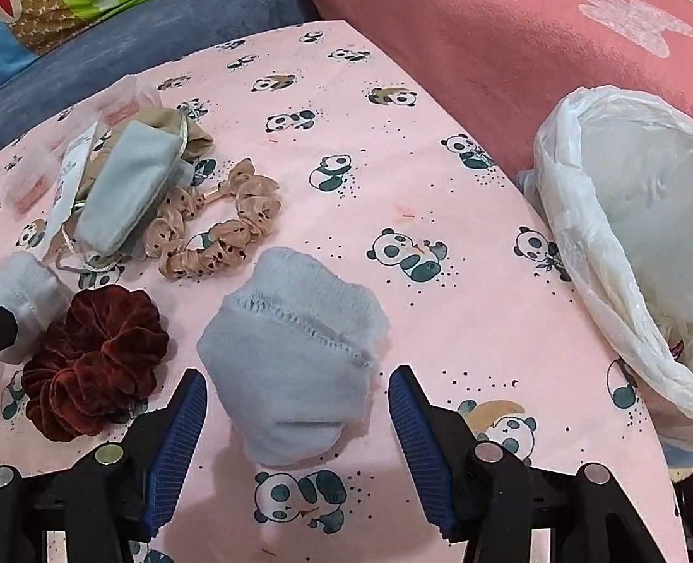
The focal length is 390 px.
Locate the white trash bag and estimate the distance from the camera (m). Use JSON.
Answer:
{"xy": [579, 247], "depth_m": 0.157}

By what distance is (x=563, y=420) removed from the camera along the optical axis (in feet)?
0.44

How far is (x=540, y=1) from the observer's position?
0.927 feet

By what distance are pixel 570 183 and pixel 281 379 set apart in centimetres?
16.7

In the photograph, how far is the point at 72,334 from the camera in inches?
6.05

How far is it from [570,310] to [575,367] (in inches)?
1.08

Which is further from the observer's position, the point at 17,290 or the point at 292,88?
the point at 292,88

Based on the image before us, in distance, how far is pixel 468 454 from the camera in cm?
7.9

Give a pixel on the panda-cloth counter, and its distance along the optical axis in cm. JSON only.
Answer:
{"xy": [421, 159], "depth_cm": 22.1}

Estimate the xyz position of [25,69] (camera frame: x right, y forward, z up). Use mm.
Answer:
(-717, 570, 498)

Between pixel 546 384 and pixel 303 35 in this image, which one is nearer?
pixel 546 384

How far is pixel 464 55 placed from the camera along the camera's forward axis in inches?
15.14

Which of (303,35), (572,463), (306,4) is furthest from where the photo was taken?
(306,4)

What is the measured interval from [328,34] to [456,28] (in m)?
0.15

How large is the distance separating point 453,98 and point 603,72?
0.21 metres

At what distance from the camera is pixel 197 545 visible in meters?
0.12

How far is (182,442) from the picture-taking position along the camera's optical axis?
89 millimetres

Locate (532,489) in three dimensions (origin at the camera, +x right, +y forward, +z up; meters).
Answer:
(0.040, 0.067, -0.043)

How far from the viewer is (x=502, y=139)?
0.41 m
